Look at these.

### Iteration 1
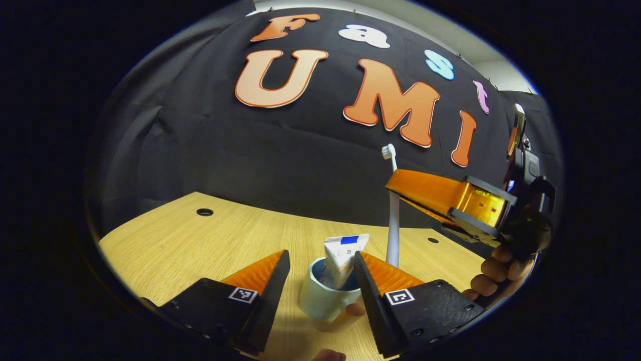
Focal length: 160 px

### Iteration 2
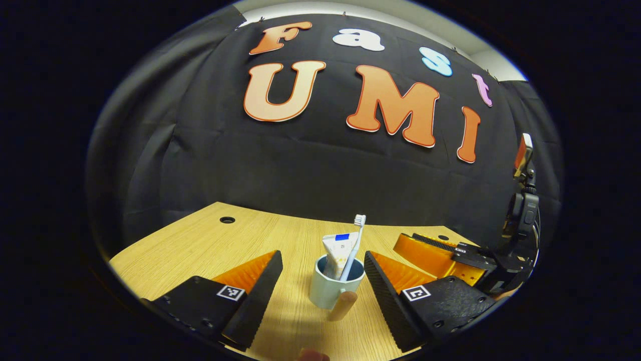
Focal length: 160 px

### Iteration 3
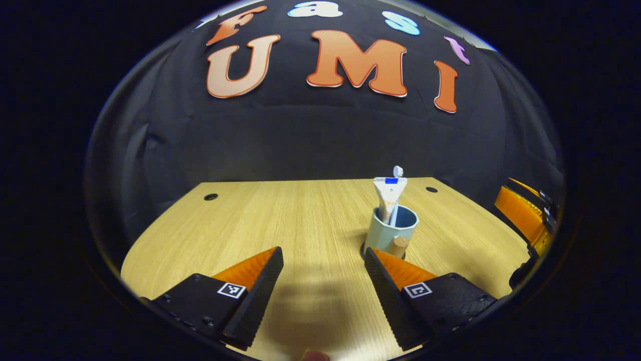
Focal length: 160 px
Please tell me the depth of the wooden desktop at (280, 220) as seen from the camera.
0.393 m

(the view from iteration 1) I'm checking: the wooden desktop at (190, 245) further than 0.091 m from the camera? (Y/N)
Y

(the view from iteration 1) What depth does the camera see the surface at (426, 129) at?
0.491 m

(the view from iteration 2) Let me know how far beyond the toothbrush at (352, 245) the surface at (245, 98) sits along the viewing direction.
0.319 m

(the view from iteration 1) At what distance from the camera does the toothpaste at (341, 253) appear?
0.139 m

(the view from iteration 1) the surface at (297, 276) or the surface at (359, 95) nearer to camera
The surface at (297, 276)

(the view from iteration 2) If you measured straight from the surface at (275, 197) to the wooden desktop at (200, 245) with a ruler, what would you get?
0.355 m

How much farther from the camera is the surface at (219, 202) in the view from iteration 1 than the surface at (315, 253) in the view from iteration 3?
0.186 m

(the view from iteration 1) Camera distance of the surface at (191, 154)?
0.457 m

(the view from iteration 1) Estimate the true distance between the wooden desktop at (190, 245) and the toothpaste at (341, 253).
0.296 m

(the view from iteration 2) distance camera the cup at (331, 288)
0.171 m

